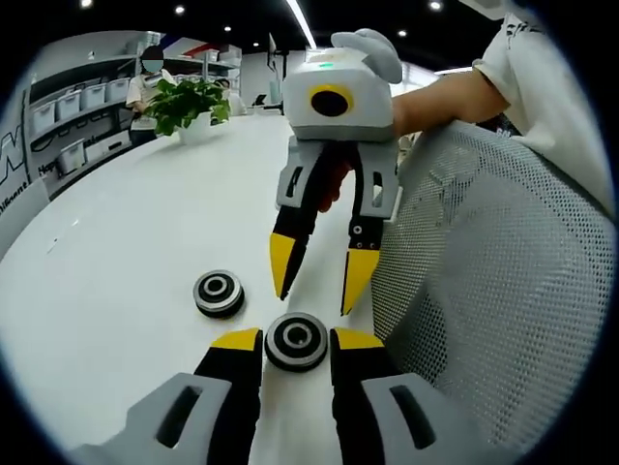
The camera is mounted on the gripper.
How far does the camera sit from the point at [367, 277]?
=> 5.1 inches
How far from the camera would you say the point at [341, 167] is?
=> 6.9 inches
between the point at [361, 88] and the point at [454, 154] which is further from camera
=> the point at [454, 154]
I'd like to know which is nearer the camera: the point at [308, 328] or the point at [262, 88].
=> the point at [308, 328]
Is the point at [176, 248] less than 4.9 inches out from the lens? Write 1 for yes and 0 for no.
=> 0
